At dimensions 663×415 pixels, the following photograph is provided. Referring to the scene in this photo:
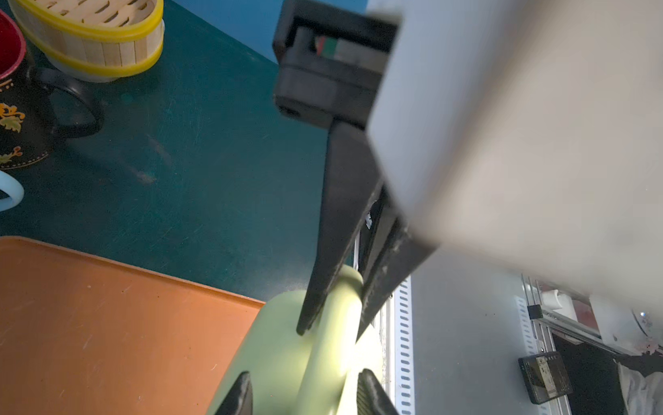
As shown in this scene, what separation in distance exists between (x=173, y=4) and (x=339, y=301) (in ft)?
1.89

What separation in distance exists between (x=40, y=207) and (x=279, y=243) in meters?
0.27

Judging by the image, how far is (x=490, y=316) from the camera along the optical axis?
0.59m

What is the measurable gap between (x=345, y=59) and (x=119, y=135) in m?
0.37

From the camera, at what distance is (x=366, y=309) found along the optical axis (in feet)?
0.39

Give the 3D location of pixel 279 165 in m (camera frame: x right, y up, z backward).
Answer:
(-0.089, 0.063, -0.446)

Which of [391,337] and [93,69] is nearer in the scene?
[93,69]

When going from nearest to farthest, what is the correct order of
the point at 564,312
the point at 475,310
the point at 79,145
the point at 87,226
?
the point at 87,226
the point at 79,145
the point at 475,310
the point at 564,312

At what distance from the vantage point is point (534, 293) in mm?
706

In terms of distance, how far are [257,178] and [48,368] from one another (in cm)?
30.2

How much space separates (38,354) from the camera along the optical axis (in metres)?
0.22

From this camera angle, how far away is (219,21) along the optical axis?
51.0 centimetres

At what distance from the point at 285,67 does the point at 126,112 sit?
0.38 m

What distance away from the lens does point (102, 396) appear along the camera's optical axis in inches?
9.04

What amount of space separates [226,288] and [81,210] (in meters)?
0.18

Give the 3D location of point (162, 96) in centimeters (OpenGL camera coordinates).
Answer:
(-24.8, 15.2, -38.0)

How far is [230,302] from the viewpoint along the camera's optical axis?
0.32 meters

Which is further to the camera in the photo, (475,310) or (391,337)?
(475,310)

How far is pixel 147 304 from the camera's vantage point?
0.28 m

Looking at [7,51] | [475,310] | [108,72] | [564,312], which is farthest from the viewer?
[564,312]

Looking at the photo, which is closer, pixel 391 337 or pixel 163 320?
pixel 163 320

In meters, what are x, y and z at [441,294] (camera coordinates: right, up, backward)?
(0.207, -0.157, -0.534)

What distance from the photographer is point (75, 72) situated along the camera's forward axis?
12.61 inches
